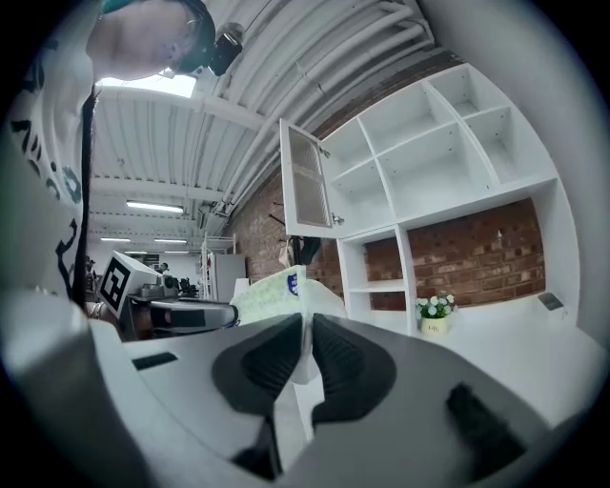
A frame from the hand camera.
Which of the point at (214, 172) or the point at (384, 193) is the shorter distance from the camera?
The point at (384, 193).

What's nearer the camera in this picture, the point at (182, 196) or the point at (365, 119)?
The point at (365, 119).

how far away is the point at (365, 119) from the point at (246, 205)
Round it.
253 centimeters.

Find the depth of the point at (301, 253). Round it.
100 centimeters.

the point at (326, 255) or the point at (246, 205) nearer to camera
The point at (326, 255).

